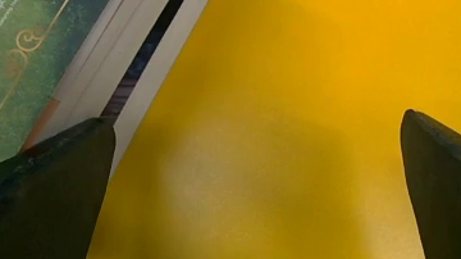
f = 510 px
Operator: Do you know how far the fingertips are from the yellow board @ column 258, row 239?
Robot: 2.1 inches
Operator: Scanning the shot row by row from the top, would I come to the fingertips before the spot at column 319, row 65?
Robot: no
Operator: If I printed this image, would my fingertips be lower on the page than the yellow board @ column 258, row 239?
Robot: no
